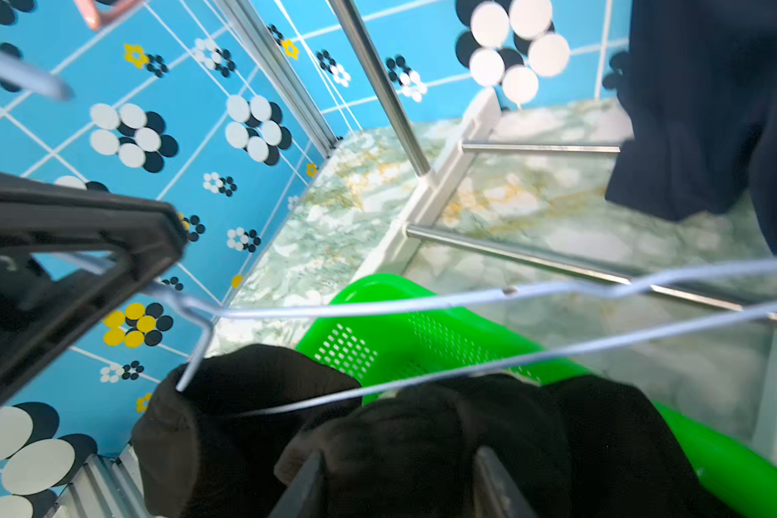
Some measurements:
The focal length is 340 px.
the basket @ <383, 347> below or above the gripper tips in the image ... above
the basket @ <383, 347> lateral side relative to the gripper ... left
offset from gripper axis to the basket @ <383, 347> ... left: 1.0 cm; down: 16.0 cm
